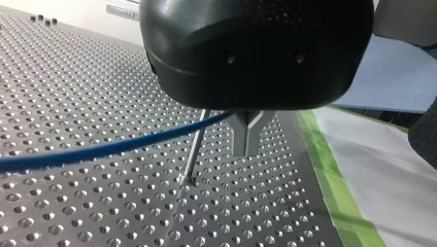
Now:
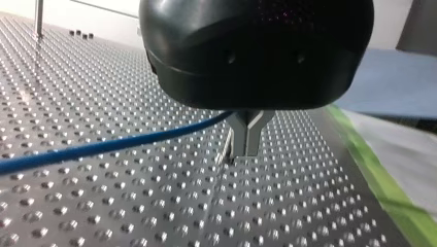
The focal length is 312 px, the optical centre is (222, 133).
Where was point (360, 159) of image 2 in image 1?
[319, 164]
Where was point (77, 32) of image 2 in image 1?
[39, 17]
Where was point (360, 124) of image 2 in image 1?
[324, 121]
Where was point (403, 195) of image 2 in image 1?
[355, 204]
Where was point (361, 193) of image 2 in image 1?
[315, 207]
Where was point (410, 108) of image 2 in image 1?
[375, 100]
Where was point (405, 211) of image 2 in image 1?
[354, 224]
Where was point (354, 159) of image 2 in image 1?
[313, 165]
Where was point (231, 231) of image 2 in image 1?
out of view
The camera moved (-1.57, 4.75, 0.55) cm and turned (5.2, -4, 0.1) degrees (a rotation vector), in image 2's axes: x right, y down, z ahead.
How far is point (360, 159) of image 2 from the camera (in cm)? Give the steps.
Match in image 1: (319, 164)
Lens distortion: small
Corrected for the turn = (319, 164) rotated by (-5.2, 4, -0.1) degrees = (345, 194)
Disparity in y = 194 - 159 = 35 px
Pixels from centre = 194 - 133 = 61 px
Depth = (focal length × move down - pixels from centre × move ahead) / disparity = (312 × 4.75 - 61 × 0.55) / 35 = (1482 - 33.55) / 35 = 1448.45 / 35 = 41.4 cm
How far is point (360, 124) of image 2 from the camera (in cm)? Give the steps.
Match in image 1: (324, 121)
Lens distortion: small
Corrected for the turn = (324, 121) rotated by (-5.2, 4, -0.1) degrees = (349, 149)
Disparity in y = 149 - 124 = 25 px
Pixels from centre = 149 - 133 = 16 px
Depth = (focal length × move down - pixels from centre × move ahead) / disparity = (312 × 4.75 - 16 × 0.55) / 25 = (1482 - 8.8) / 25 = 1473.2 / 25 = 58.9 cm
